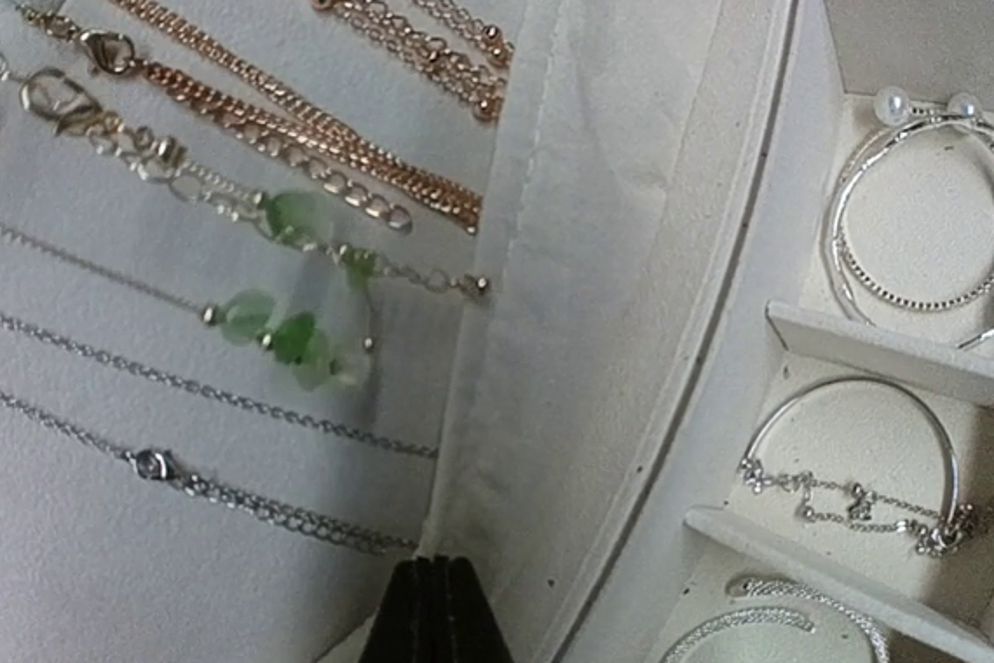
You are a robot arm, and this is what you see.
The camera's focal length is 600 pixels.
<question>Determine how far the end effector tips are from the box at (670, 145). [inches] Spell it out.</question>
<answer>Four inches</answer>
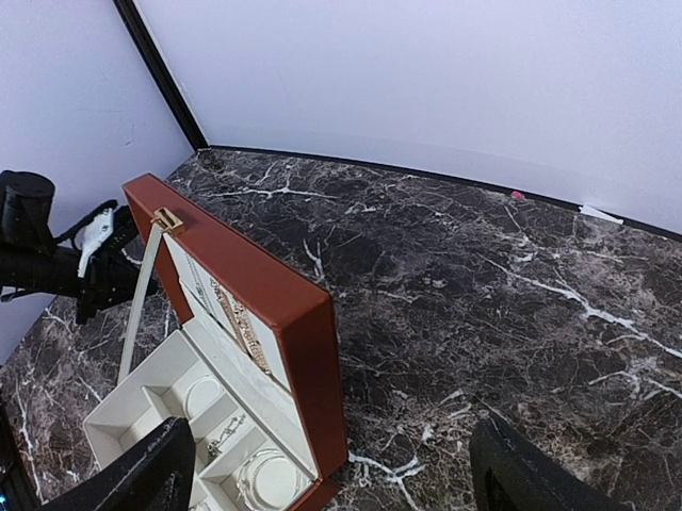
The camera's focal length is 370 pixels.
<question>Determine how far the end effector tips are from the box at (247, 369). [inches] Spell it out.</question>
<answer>Eight inches</answer>
